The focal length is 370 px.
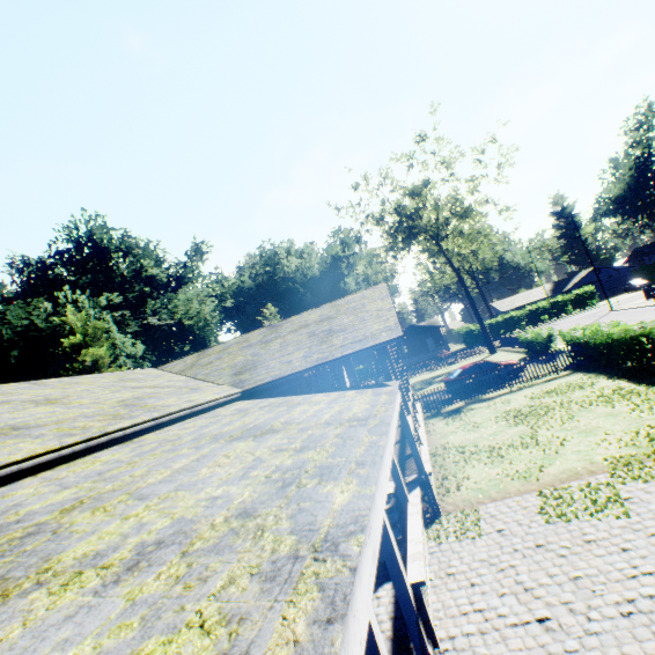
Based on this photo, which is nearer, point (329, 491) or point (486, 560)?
point (329, 491)

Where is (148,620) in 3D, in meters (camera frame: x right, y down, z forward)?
(-0.71, 1.16, 1.52)

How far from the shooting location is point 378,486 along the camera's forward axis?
3121 mm

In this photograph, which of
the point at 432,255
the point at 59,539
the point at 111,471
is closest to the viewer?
the point at 59,539

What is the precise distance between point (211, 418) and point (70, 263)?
45.6 m

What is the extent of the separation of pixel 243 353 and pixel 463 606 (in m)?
9.35

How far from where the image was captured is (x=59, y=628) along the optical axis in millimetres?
1563

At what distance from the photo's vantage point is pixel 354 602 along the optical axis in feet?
5.76

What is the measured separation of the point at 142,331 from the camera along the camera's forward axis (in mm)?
43751

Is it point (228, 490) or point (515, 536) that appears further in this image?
point (515, 536)

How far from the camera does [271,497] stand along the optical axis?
2646 mm

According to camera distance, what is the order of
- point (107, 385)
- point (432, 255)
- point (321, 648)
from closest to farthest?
1. point (321, 648)
2. point (107, 385)
3. point (432, 255)

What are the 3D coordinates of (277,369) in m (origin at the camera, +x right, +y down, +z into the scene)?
(-1.33, 1.13, 10.03)

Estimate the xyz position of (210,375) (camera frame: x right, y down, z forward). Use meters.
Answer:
(-3.76, 1.54, 12.09)

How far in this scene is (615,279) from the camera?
61663mm

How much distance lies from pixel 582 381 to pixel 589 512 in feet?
37.7

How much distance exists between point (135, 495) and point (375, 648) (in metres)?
2.58

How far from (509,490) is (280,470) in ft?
27.1

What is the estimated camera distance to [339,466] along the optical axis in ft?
10.1

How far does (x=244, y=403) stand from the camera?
28.8 ft

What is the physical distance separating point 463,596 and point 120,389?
8.84 metres

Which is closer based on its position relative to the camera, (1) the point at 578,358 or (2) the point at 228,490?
(2) the point at 228,490

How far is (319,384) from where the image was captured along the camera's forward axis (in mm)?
31919
